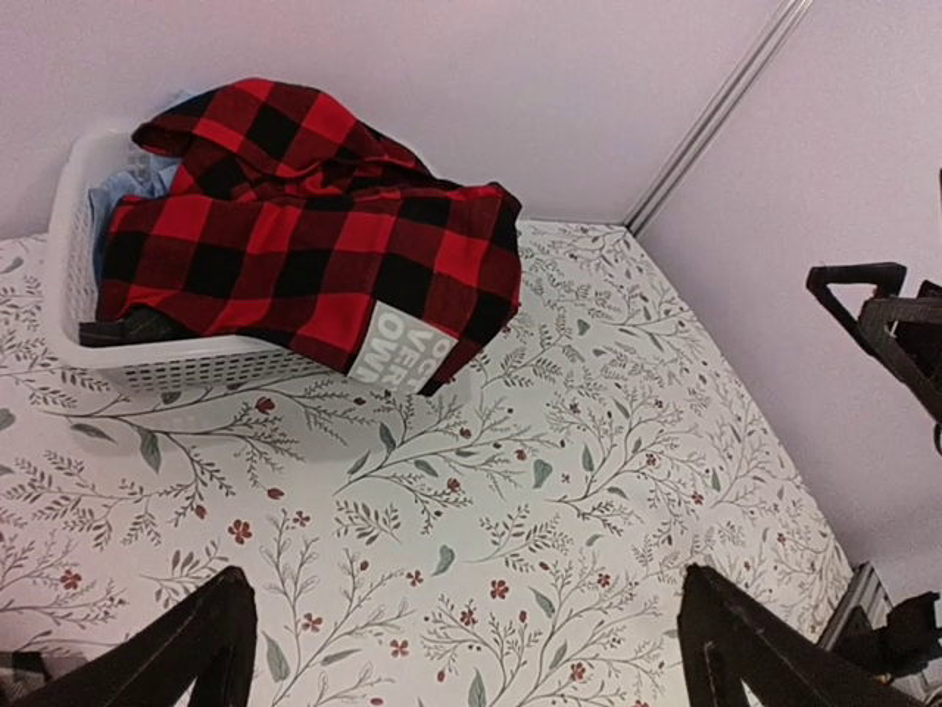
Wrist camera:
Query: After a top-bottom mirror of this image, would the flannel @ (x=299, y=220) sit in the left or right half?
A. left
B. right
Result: A.
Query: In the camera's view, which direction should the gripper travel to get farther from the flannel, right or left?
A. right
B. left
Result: A.
